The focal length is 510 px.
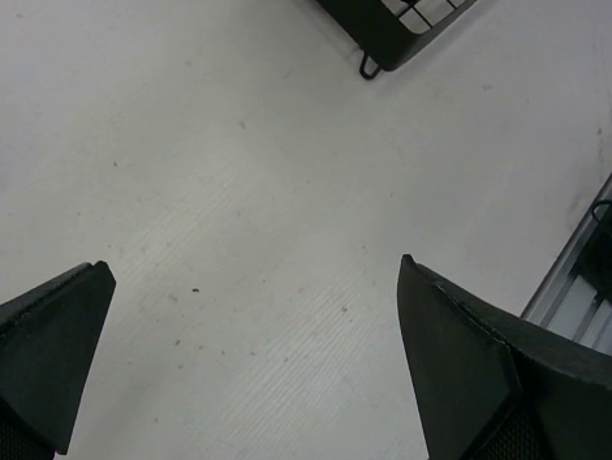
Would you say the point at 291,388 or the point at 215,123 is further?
the point at 215,123

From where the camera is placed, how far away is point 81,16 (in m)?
0.374

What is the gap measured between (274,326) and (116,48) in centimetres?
24.1

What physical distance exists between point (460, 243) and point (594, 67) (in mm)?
260

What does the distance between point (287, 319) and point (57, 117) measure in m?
0.219

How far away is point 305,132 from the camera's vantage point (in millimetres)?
407

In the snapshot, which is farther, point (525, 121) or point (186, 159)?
point (525, 121)

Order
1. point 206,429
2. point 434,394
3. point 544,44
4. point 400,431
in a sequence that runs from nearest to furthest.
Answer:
point 434,394, point 206,429, point 400,431, point 544,44

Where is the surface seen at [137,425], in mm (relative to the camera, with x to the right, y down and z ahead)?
(-108, 125, 320)

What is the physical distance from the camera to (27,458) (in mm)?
102

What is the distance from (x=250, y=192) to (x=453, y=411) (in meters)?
0.291

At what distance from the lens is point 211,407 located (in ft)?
1.104

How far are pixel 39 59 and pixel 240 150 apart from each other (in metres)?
0.162

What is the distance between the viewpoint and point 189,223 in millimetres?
361

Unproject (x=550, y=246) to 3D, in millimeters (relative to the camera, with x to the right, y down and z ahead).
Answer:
(210, 14, 450)

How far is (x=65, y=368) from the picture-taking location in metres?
0.120

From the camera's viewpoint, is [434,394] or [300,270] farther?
[300,270]

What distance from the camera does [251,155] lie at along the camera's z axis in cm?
38.8

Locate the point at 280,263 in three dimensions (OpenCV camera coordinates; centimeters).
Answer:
(-1.9, 2.5, 37.4)

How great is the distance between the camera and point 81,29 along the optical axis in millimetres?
371

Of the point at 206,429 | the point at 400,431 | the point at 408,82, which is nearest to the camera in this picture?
the point at 206,429

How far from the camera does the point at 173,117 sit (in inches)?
14.82

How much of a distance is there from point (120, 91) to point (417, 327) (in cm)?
31.8
